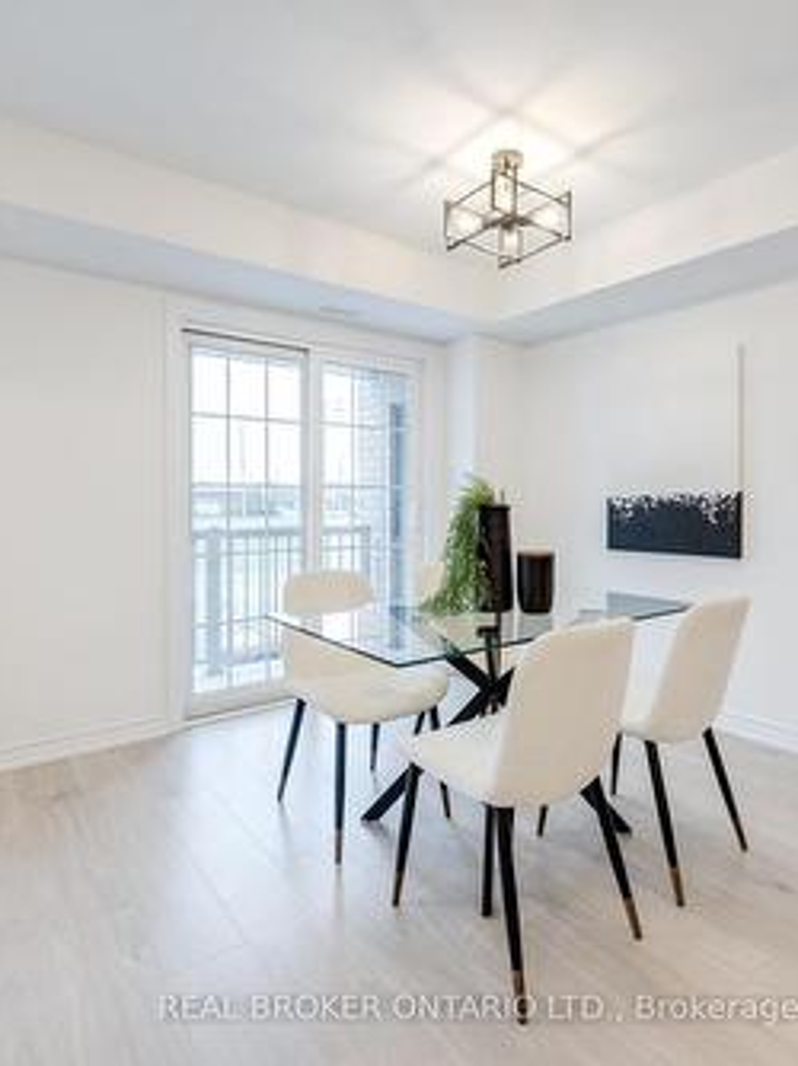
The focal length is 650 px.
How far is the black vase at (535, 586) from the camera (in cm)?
246.9
